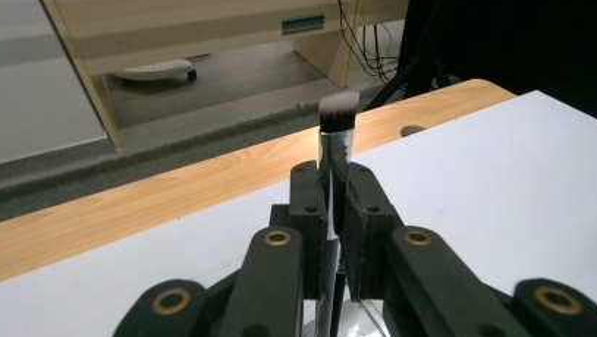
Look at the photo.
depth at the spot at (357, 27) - 1.58 m
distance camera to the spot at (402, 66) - 1.49 m
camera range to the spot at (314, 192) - 0.09 m
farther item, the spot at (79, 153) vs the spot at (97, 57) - the spot at (79, 153)
